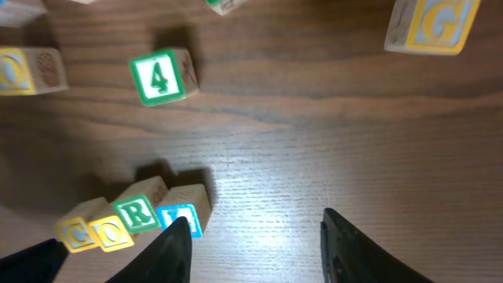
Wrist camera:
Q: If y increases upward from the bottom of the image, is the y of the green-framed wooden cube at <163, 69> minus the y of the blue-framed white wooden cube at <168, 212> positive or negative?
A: Positive.
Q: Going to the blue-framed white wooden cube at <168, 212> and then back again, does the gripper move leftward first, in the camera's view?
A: Yes.
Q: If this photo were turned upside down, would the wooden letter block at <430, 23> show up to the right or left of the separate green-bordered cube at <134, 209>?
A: Left.
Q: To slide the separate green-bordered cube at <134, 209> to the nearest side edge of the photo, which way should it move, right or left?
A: Left.
